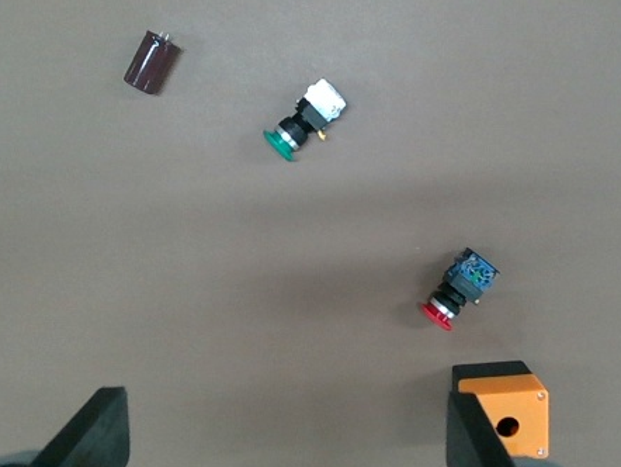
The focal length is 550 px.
range to the spot at (x=606, y=433) (cm): 58.1
lens-to-spot at (x=215, y=222) distance (cm): 54.5
sensor-to-spot at (x=593, y=377) distance (cm): 56.7
sensor-to-spot at (x=93, y=304) distance (cm): 56.9
the spot at (x=406, y=238) distance from the spot at (x=195, y=234) (cm): 21.0
lens-to-spot at (x=406, y=238) distance (cm): 54.2
lens-to-spot at (x=195, y=234) distance (cm): 54.9
measured distance the spot at (x=402, y=249) to the spot at (x=593, y=377) (cm): 24.7
